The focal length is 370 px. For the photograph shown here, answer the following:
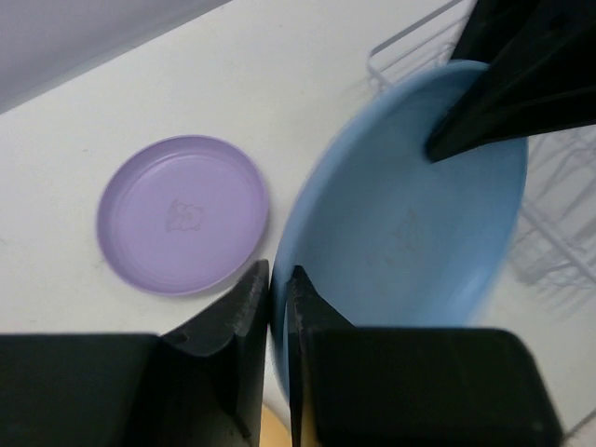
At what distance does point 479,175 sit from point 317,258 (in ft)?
0.409

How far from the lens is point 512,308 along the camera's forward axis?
38.0 cm

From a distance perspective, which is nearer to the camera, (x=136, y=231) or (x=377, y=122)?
(x=377, y=122)

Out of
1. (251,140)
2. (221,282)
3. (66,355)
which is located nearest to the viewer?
(66,355)

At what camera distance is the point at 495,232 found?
23.8cm

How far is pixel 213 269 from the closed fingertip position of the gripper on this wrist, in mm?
278

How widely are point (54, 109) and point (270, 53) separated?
0.316 metres

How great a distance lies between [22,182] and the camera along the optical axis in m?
0.468

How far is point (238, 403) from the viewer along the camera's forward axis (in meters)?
0.075

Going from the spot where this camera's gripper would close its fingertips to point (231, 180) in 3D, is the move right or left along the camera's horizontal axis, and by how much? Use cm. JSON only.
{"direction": "left", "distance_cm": 7.2}

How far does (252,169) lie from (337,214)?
28.9 cm

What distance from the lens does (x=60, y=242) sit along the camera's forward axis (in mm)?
435

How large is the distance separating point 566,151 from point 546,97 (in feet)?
1.204

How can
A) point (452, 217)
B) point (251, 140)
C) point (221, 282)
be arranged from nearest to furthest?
point (452, 217) → point (221, 282) → point (251, 140)

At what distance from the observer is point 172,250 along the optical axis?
42.3 cm

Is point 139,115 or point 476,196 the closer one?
point 476,196

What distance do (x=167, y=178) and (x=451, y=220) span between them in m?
0.349

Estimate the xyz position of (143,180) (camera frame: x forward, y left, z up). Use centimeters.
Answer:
(45.5, 18.9, 6.2)

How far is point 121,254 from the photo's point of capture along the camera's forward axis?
420 mm

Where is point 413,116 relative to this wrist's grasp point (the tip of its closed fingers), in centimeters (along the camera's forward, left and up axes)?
(2.0, -6.1, 7.0)

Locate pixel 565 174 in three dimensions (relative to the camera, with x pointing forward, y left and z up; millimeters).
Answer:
(429, -324, 65)

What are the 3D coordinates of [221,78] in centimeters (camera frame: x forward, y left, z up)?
(51.0, 10.3, 21.2)

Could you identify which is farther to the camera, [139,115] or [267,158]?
[139,115]

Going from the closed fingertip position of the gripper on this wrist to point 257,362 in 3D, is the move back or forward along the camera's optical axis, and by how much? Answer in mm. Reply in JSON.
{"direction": "back", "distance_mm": 39}

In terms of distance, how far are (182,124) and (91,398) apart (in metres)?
0.500

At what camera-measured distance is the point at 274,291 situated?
0.430ft

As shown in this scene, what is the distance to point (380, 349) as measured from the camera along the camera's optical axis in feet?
0.108
